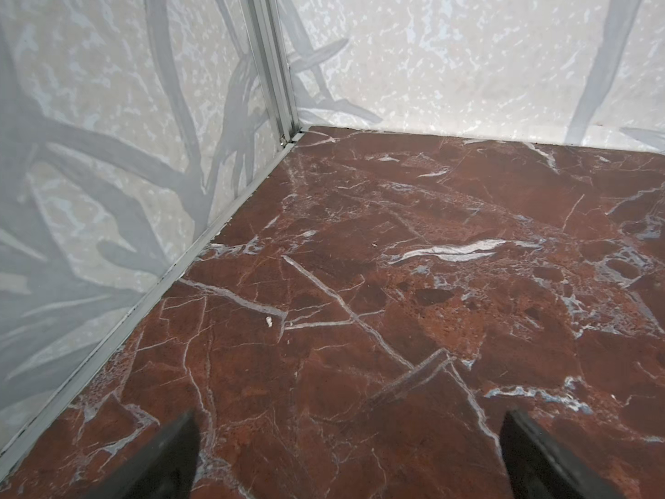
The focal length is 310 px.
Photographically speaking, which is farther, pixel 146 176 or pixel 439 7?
pixel 439 7

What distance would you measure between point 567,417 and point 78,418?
291 mm

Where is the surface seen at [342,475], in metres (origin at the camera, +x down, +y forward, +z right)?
(0.110, 0.158, 0.006)

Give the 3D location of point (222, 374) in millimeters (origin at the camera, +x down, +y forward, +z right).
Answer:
(77, 206, -72)

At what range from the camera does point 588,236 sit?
242 millimetres

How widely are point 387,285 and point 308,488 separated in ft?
0.434

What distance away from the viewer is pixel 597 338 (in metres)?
0.185

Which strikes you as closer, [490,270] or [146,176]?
[490,270]

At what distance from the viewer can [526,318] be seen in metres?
0.202

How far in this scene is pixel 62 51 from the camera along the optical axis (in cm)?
24.1

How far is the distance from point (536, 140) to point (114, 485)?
47.4cm

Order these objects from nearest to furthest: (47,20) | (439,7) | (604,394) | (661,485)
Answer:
(661,485)
(604,394)
(47,20)
(439,7)

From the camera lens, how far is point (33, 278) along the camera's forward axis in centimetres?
24.6

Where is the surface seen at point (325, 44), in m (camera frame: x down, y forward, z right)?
(-0.251, 0.407, -0.007)

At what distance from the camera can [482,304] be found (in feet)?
0.702

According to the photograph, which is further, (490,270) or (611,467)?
(490,270)

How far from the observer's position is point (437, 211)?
0.948 ft

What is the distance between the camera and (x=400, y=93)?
409 mm

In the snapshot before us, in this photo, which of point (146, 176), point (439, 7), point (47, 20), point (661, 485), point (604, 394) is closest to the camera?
point (661, 485)

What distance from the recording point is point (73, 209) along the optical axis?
0.263 metres

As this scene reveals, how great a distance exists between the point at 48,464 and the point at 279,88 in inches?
17.01
